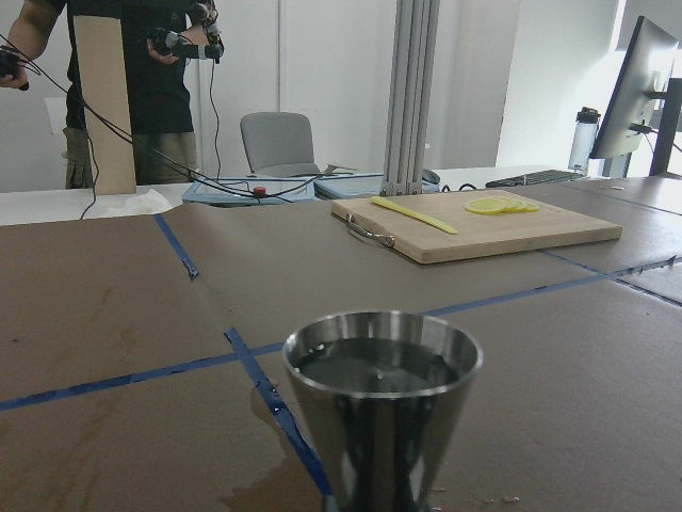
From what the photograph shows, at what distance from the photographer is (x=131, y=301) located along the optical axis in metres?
0.428

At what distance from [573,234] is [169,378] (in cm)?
52.2

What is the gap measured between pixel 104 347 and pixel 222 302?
0.105 metres

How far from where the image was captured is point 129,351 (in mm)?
352

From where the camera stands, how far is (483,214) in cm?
68.6

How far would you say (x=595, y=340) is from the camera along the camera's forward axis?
0.397 m

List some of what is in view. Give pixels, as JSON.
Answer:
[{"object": "jigger", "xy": [383, 403]}]

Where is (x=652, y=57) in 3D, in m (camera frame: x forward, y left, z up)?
(1.216, -0.768, 0.498)

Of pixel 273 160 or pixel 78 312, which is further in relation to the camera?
pixel 273 160

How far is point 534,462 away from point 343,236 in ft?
1.323

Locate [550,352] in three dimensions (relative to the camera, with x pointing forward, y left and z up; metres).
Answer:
(0.377, -0.159, -0.071)

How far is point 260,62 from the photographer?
252.9 centimetres

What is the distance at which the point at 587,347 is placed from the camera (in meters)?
0.387

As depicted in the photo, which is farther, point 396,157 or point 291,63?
point 291,63

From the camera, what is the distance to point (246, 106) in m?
2.574

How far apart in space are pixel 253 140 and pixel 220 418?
204.7 cm

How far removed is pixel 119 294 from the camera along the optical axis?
17.25 inches

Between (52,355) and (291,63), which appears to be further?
(291,63)
